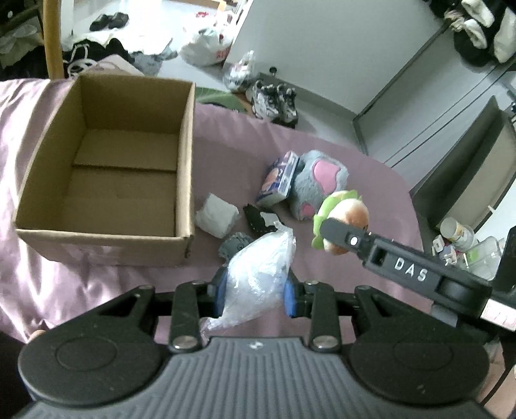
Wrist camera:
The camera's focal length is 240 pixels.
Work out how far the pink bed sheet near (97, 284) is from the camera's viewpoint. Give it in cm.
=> 19.7 centimeters
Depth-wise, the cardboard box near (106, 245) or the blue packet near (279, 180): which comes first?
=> The cardboard box
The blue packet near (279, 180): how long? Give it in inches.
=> 3.2 inches
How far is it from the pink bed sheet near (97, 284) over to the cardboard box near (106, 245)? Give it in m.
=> 0.084 meters
